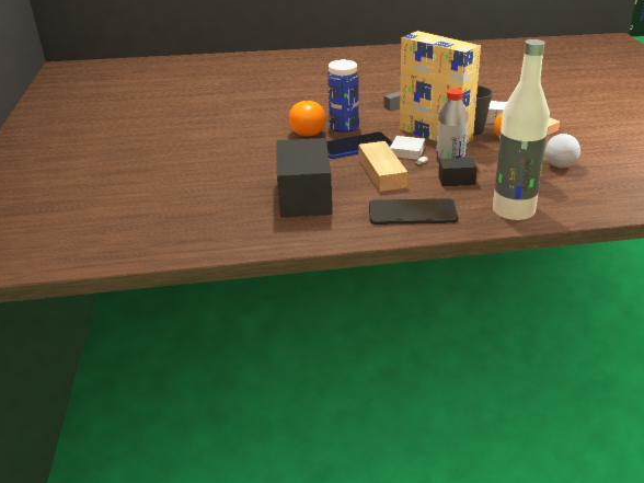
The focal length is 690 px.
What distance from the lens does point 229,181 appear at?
1345mm

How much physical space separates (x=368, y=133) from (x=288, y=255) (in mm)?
490

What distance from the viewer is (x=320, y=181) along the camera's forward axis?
118.8 centimetres

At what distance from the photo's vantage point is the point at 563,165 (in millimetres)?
1318

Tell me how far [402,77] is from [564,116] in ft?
1.328

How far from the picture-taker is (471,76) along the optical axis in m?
1.367

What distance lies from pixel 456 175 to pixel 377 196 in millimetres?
155

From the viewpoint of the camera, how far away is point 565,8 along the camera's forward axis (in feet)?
6.627

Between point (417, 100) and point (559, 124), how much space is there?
321 millimetres

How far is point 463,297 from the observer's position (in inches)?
85.57

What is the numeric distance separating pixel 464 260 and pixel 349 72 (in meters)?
1.081

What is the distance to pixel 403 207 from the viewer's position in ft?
4.006

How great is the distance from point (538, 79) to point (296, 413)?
3.580 ft

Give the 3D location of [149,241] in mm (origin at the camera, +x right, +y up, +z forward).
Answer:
(-283, 0, 1177)

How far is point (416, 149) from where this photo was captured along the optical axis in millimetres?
1388

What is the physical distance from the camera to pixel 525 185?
1149 millimetres

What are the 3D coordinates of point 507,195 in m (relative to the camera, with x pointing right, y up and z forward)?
(0.318, 0.079, 1.169)

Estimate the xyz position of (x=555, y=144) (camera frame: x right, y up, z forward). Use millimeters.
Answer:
(452, 189, 1308)
